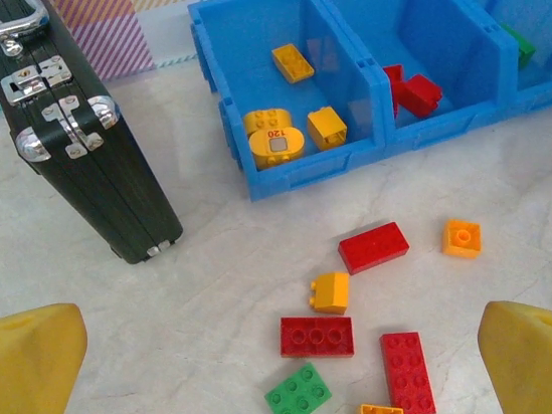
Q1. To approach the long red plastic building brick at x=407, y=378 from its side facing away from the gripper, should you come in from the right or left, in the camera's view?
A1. right

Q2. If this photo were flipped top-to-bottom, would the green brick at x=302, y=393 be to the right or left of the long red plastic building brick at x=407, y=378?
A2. left

